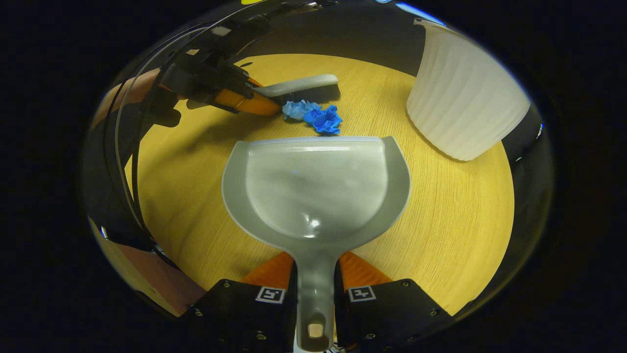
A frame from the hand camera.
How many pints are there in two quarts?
There are four pints in two quarts.
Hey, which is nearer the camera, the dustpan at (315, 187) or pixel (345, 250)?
pixel (345, 250)
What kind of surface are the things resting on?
They are on a rounded, light yellow-brown surface with a wood grain.
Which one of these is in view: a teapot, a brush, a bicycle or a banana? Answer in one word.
Brush
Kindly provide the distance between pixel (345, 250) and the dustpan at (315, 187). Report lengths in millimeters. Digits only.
87
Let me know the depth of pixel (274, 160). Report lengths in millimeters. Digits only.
194
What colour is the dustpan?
The dustpan is grey.
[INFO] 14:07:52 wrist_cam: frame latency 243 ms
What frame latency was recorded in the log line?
The recorded frame latency was 243 ms.
